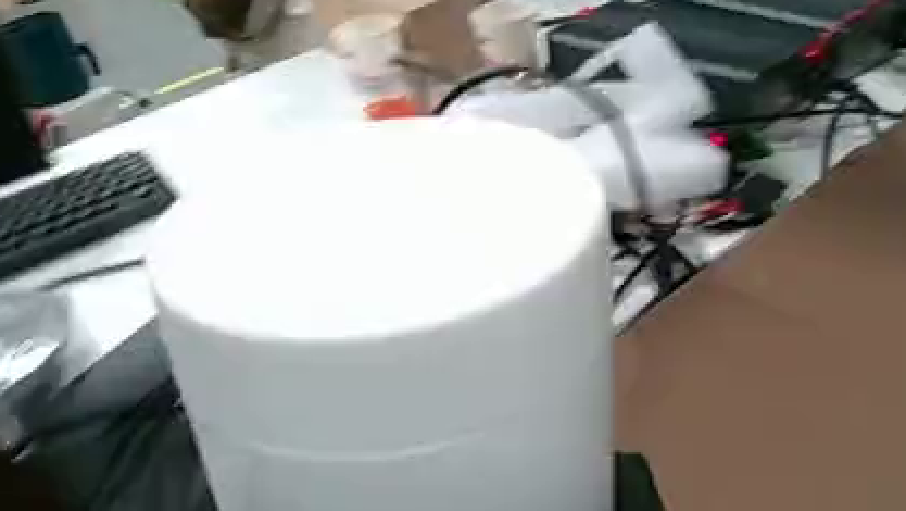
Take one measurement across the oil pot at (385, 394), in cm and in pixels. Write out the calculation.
Actual size ~ 5.0 cm
Edge pixels: (190, 418), (611, 418)
Size in the image = 611 - 190 = 421 px
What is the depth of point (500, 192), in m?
0.103
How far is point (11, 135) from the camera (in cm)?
52.0
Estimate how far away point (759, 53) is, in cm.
73.5
